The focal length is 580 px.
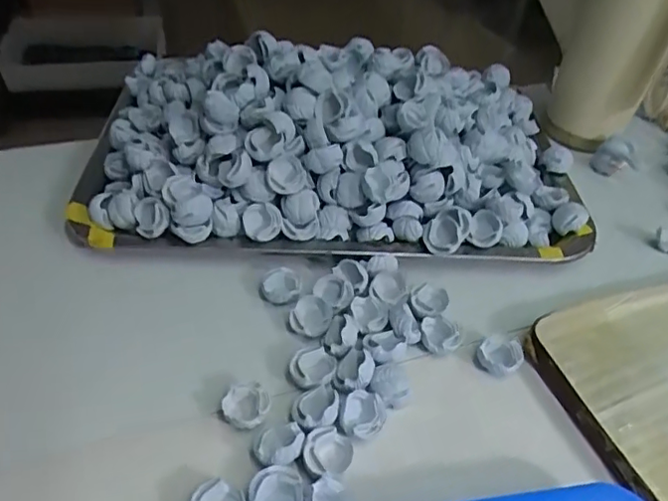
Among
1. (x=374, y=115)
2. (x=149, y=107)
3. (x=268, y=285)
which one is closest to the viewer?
(x=268, y=285)

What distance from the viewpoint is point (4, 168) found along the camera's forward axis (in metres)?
0.448

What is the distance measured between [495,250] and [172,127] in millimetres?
230

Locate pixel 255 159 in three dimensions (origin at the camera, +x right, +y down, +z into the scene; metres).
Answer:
(-0.048, -0.056, 0.362)

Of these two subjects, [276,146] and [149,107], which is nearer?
[276,146]

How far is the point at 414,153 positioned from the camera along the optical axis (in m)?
0.377

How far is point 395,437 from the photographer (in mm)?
296

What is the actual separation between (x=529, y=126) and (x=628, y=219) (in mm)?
109

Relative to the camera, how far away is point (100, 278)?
374 millimetres

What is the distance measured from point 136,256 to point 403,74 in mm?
221

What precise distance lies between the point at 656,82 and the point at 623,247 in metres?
0.143

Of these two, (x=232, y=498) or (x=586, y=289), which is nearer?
(x=232, y=498)

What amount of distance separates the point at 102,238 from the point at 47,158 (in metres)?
0.147

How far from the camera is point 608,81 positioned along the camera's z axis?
0.474 meters

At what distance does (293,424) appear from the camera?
28.1 centimetres

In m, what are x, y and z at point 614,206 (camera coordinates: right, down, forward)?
(0.222, -0.035, 0.462)

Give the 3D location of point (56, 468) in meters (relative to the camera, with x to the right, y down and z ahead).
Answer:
(-0.126, 0.099, 0.264)

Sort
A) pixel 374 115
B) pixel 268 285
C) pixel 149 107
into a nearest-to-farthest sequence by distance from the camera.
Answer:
pixel 268 285
pixel 374 115
pixel 149 107

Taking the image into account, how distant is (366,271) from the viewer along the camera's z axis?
1.186ft

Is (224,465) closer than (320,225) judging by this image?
Yes

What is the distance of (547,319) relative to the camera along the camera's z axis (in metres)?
0.343

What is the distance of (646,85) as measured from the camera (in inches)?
18.32

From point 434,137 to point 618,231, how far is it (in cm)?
17.6
